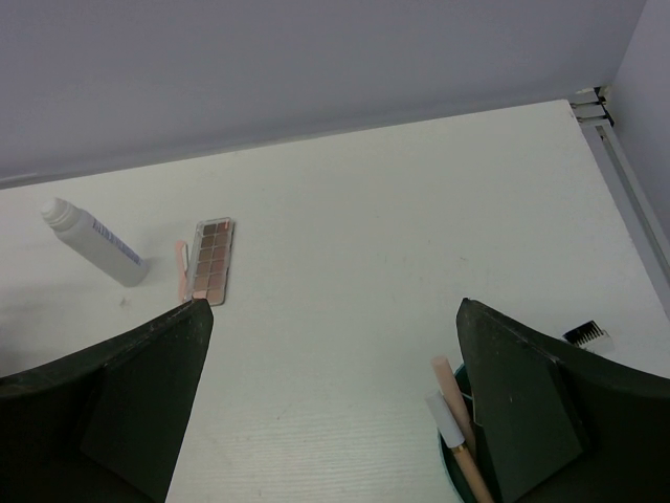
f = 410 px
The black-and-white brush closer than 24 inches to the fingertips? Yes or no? Yes.
